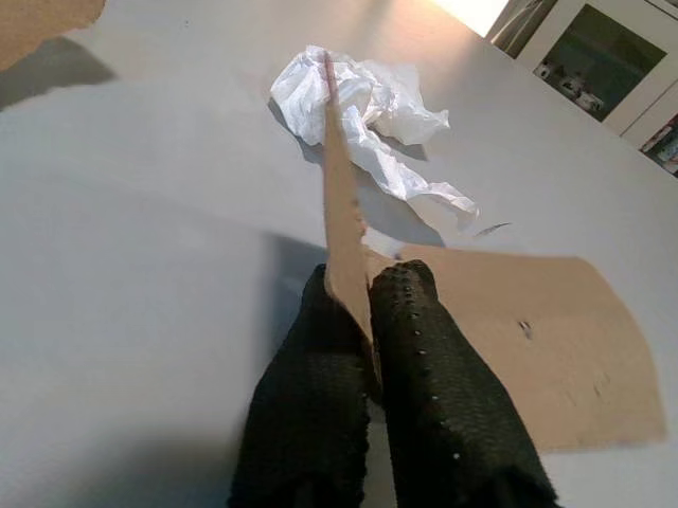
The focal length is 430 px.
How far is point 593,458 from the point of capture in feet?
0.347

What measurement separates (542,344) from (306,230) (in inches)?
3.18

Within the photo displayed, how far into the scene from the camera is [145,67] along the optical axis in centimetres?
14.6

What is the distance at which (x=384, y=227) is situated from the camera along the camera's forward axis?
0.144 metres

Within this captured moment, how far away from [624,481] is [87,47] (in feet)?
0.654

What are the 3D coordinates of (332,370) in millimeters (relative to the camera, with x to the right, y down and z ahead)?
(0, 18, 63)

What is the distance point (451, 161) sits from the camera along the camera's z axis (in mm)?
204

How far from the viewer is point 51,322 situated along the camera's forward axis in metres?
0.077

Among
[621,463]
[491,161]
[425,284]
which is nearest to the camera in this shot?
[425,284]

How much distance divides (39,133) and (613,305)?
18.7 centimetres

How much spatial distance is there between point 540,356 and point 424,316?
78mm

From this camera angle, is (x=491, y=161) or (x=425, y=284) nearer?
(x=425, y=284)

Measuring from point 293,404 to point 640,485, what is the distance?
101 mm

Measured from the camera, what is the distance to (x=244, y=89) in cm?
16.4

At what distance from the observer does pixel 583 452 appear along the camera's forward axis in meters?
0.108

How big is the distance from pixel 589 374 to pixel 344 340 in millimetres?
97

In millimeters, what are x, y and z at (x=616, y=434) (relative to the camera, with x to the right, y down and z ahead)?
(76, 50, 114)

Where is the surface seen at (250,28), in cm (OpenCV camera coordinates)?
(-4.2, -11.0, 20.9)

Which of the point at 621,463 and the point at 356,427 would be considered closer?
the point at 356,427

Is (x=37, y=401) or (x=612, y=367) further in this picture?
(x=612, y=367)

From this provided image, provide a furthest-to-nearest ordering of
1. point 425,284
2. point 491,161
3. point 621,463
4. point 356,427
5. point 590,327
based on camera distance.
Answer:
point 491,161 > point 590,327 > point 621,463 > point 425,284 > point 356,427

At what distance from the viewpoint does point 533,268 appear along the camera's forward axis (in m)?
0.159

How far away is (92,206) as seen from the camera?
9.8 centimetres
